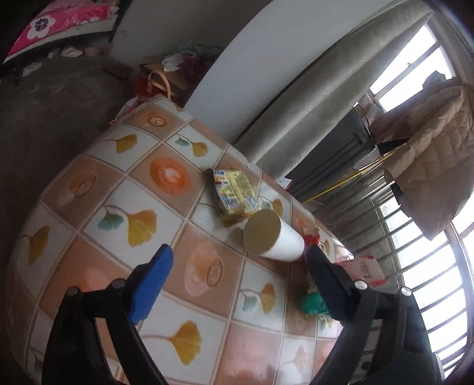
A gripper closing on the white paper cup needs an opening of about 0.057 m.
